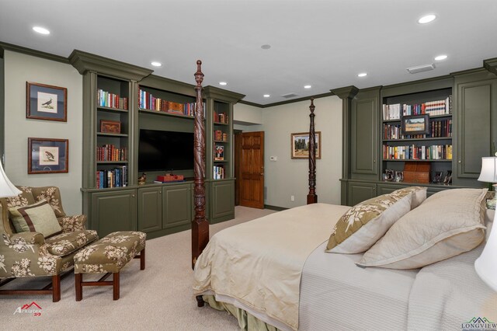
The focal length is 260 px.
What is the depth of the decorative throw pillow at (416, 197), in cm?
205.8
